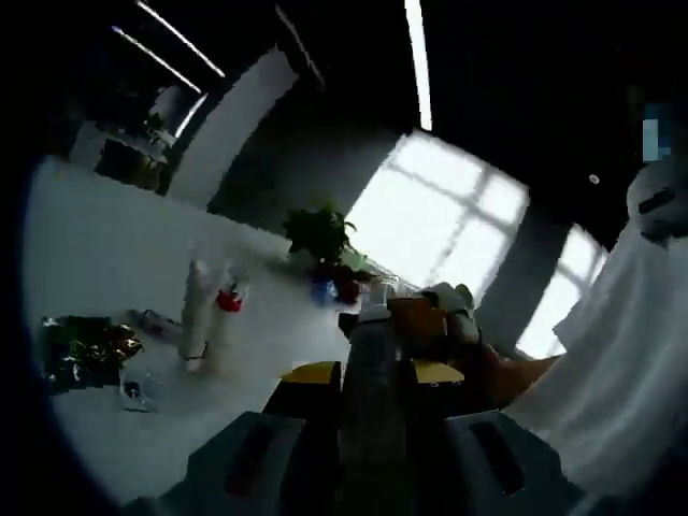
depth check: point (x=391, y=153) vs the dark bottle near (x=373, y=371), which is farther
point (x=391, y=153)

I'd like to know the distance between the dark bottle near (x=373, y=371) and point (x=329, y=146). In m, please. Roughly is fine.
3.0m

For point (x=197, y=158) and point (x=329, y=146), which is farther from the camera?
point (x=329, y=146)

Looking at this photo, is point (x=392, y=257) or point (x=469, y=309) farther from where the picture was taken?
point (x=392, y=257)

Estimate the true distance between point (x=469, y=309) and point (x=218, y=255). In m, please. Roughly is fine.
0.8m

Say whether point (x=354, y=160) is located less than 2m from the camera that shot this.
no

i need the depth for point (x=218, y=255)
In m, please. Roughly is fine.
0.7m

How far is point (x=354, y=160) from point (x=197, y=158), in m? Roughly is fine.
1.9m

